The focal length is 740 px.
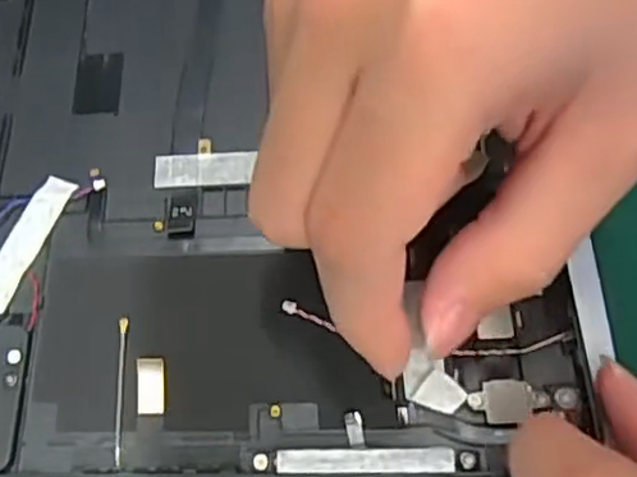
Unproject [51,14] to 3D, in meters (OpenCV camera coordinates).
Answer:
(-0.090, -0.075, 0.235)

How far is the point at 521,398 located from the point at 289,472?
0.056 m

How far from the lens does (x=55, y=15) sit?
234mm

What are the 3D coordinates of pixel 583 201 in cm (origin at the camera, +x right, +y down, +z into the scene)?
(5.3, -0.8, 15.5)

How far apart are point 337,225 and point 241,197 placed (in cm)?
7.3

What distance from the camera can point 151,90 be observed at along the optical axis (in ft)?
0.733

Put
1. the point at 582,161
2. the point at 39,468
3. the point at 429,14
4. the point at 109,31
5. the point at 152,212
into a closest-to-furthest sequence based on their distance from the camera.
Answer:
the point at 429,14 → the point at 582,161 → the point at 39,468 → the point at 152,212 → the point at 109,31

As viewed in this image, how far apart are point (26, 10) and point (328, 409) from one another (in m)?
0.163

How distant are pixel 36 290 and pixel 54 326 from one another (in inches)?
0.45

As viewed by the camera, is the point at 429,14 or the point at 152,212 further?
the point at 152,212

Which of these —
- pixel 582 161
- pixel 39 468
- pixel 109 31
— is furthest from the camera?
pixel 109 31

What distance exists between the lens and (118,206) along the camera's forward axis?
0.672ft

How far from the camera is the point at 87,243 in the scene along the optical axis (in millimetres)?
200

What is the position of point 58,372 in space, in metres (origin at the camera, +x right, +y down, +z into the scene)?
(-0.067, 0.034, 0.187)

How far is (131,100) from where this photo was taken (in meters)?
0.222

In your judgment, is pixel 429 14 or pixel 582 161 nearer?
pixel 429 14

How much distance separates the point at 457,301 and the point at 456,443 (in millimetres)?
39

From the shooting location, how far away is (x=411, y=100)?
0.410 ft

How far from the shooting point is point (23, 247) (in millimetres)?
199

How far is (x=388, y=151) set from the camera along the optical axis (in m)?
0.130

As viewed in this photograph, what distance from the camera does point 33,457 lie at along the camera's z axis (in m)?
0.179
